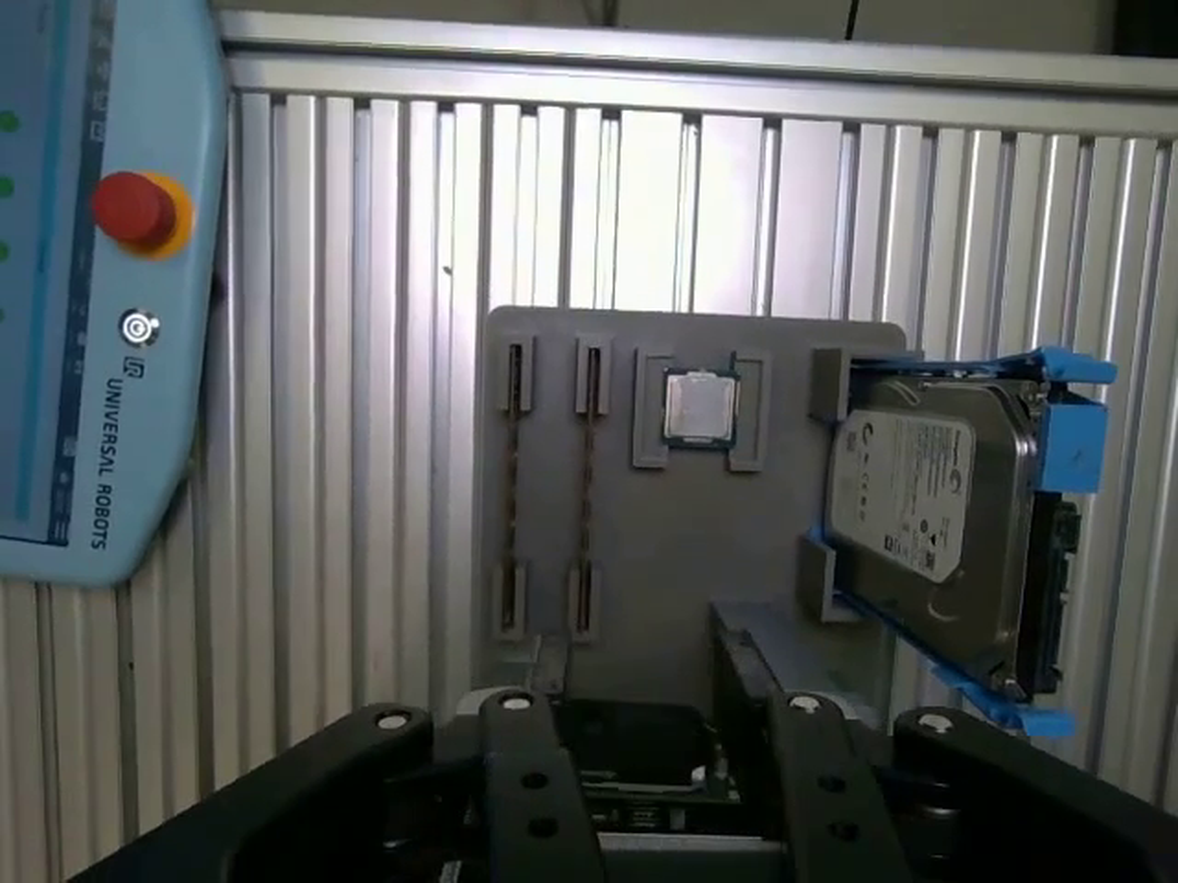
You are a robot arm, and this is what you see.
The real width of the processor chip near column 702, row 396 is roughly 0.033 m.
